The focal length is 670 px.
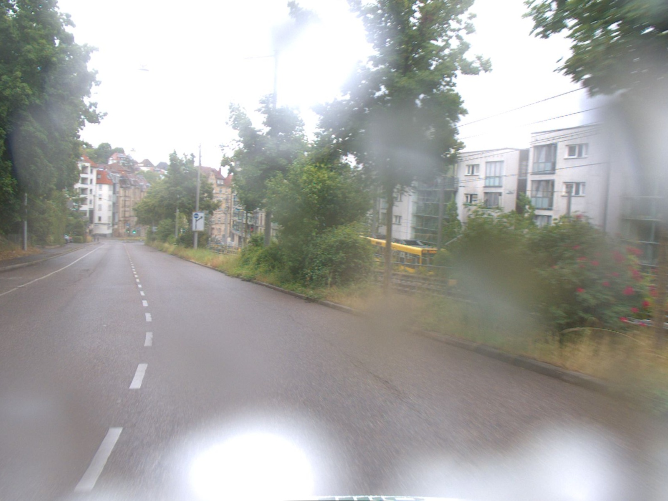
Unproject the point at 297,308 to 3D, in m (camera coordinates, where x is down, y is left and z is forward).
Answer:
(1.30, 0.85, 15.89)

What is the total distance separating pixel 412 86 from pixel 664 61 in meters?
6.94

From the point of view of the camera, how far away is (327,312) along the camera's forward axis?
49.3 feet

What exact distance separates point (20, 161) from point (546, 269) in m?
30.2

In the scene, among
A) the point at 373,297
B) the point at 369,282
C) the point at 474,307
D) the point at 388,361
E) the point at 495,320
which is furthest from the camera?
the point at 369,282

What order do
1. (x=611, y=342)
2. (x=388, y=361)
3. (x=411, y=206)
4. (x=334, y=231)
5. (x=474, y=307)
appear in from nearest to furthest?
(x=611, y=342) → (x=388, y=361) → (x=474, y=307) → (x=334, y=231) → (x=411, y=206)

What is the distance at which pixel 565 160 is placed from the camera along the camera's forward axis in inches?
2043

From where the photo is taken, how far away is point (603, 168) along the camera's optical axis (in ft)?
159

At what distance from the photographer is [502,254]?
10.4 m

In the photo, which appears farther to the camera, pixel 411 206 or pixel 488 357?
pixel 411 206

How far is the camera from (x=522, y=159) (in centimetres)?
6026

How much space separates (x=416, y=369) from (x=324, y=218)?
12974 millimetres

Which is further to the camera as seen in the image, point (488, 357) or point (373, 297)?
point (373, 297)

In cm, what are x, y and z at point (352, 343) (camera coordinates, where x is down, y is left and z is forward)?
(139, -29, 1050)

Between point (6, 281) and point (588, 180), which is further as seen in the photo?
point (588, 180)

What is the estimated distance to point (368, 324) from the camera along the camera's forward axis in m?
12.9

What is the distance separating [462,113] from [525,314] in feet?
15.5

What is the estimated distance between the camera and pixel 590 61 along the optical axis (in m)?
7.01

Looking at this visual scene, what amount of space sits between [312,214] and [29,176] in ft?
61.1

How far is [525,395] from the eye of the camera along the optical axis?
6851 millimetres

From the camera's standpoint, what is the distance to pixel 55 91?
109 feet

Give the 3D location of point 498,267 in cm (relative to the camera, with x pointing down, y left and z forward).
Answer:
(25, -251, 1029)

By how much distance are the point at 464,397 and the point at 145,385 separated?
11.3 feet
